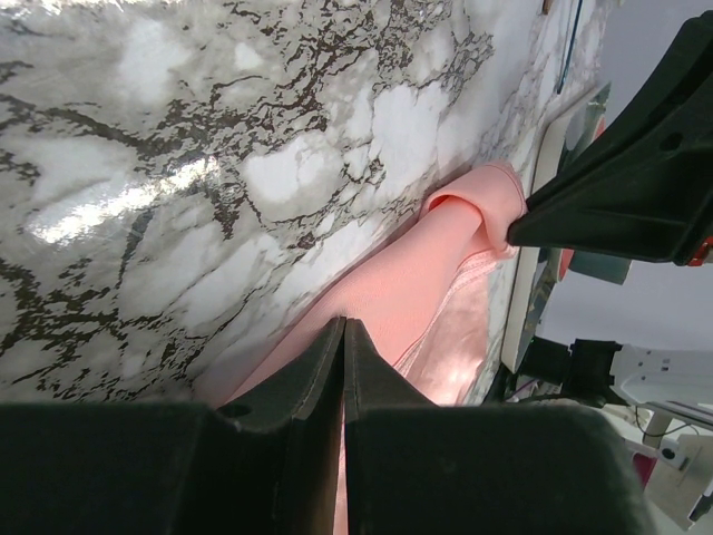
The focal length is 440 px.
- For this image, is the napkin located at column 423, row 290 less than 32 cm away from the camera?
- yes
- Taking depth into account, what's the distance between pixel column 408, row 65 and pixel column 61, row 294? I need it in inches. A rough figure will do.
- 5 in
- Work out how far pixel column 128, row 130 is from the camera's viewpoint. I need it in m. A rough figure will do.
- 0.07 m
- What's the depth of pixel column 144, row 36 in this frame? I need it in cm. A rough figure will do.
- 7 cm
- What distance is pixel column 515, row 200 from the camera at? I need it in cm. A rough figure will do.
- 22 cm
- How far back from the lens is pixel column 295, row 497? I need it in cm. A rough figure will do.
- 6 cm
